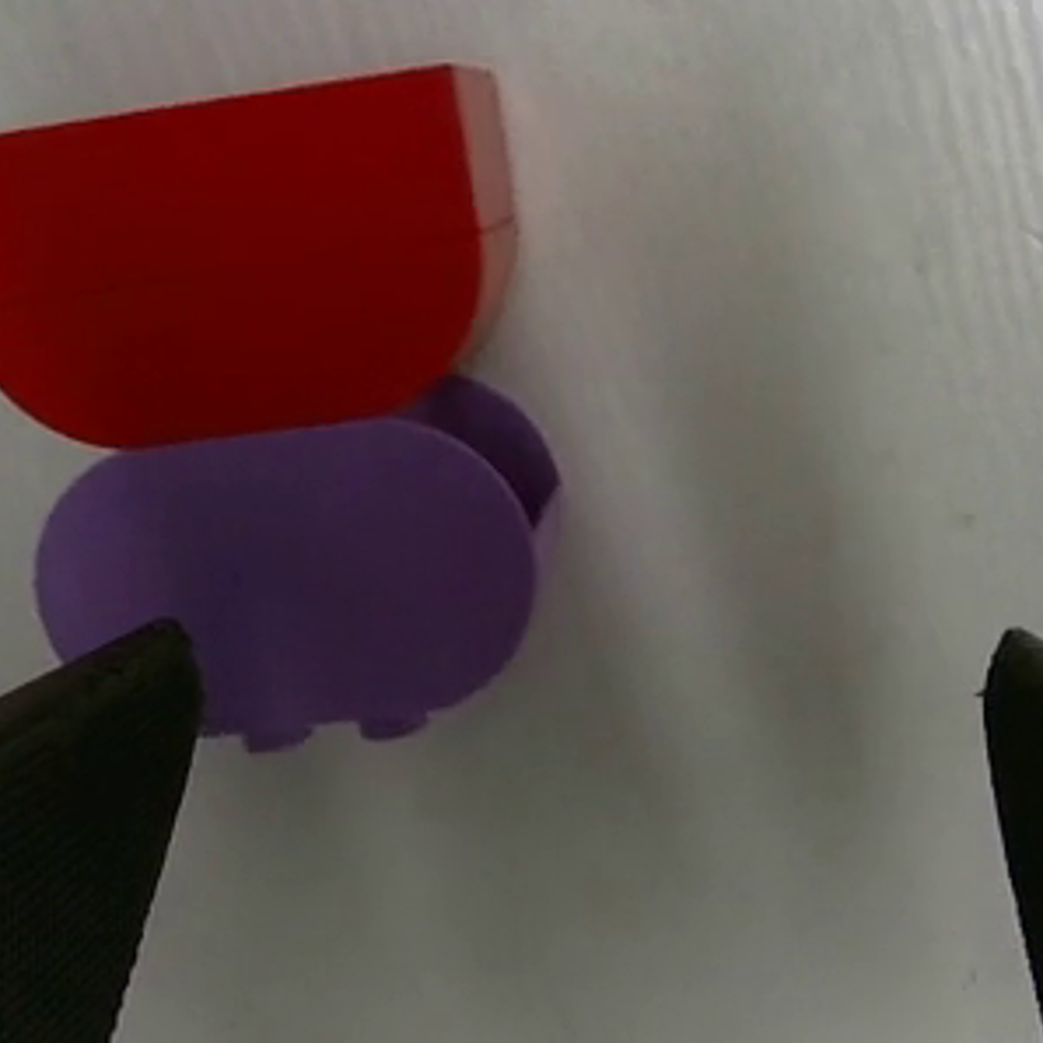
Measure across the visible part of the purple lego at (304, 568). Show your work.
True size ~ 3.7 cm
Opposite edges: (275, 436), (338, 720)
Size in the image = sqrt((338 - 275)**2 + (720 - 436)**2) = 291 px
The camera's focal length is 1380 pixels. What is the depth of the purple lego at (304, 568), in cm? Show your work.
Distance = focal length * true size / size in the image = 1380 * 3.7 / 291 = 17.5 cm
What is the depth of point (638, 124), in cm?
18.1
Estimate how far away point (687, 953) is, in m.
0.215
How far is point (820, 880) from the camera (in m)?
0.210
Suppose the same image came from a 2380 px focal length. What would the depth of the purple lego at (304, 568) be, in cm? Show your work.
Distance = focal length * true size / size in the image = 2380 * 3.7 / 291 = 30.3 cm
